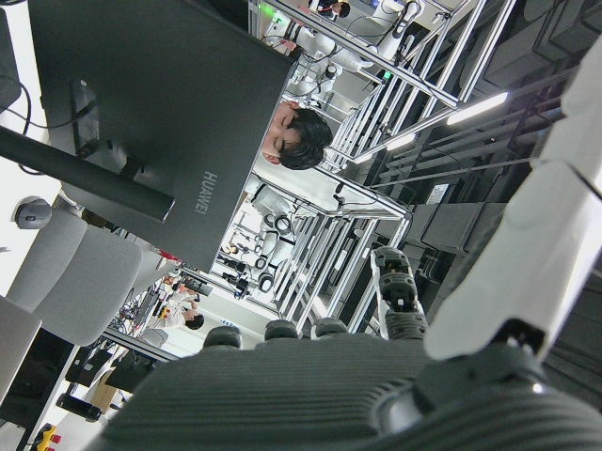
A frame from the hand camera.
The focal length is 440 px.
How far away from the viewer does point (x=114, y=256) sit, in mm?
1522 mm

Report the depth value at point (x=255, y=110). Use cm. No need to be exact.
56 cm

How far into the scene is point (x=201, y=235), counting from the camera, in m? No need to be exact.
0.79 m

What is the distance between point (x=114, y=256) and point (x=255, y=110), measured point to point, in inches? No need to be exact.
46 in

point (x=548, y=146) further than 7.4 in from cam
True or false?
false

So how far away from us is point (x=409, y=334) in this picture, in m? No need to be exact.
0.19 m

